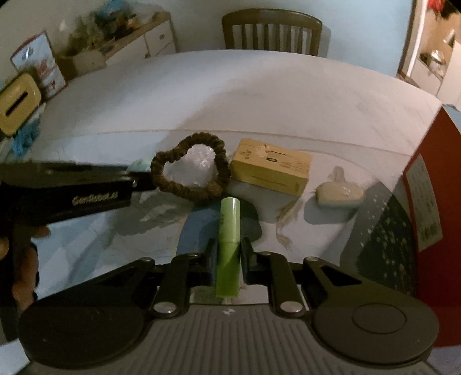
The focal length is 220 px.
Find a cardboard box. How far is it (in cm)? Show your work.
Pixel: (272, 167)
Edges: (234, 156), (308, 176)
Size in pixels = √((308 - 234)² + (176 - 156)²) = 77 px
Real size ≈ 6.9 cm
Distance from the camera = focal length · real size / size in pixels = 220 · 6.9 / 77 = 19.7 cm
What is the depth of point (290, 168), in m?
0.18
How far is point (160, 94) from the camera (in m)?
0.34
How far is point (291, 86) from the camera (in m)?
0.31
